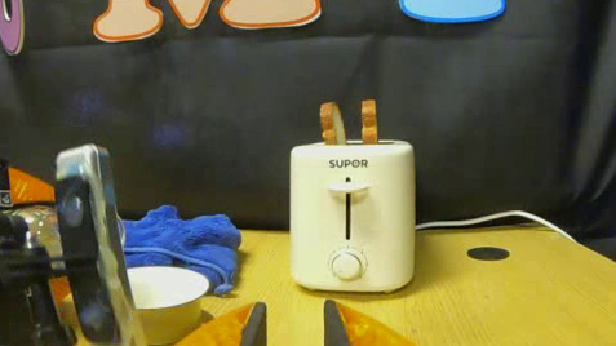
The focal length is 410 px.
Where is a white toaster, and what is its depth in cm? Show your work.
Pixel: (346, 178)
Endpoints: (289, 216), (413, 216)
Size in the image = 413 − 289 = 124 px
True size ≈ 12.5 cm
Depth = focal length × true size / size in the image = 410 × 12.5 / 124 = 41.3 cm
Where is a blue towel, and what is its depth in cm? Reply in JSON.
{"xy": [191, 243], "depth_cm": 43.0}
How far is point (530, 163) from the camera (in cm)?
56.7
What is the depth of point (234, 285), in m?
0.427
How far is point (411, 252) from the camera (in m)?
0.389
